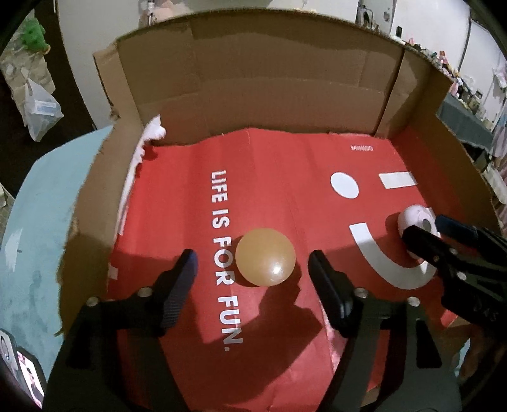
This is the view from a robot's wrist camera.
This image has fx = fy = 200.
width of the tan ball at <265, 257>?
38 millimetres

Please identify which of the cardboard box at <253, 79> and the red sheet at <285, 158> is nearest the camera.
the cardboard box

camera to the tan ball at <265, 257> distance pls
116 millimetres

